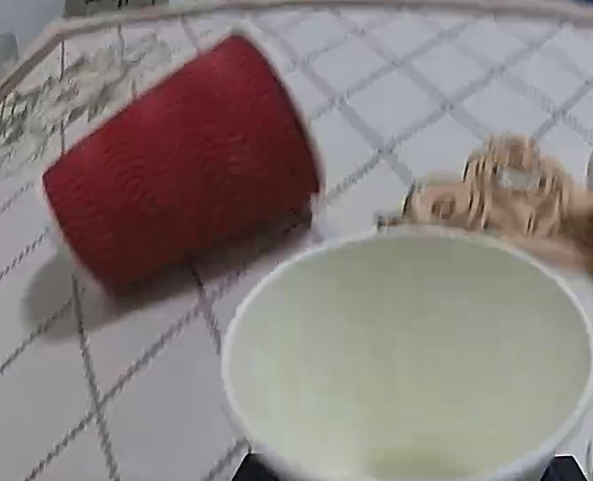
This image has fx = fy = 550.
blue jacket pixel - Not found.
